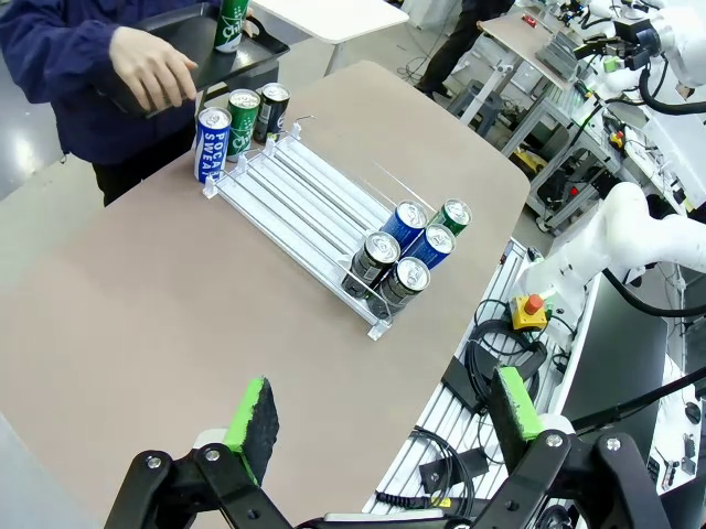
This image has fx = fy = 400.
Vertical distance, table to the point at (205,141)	4 in
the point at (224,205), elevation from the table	0 in
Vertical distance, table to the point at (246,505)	18 in
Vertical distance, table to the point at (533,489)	19 in
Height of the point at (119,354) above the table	0 in
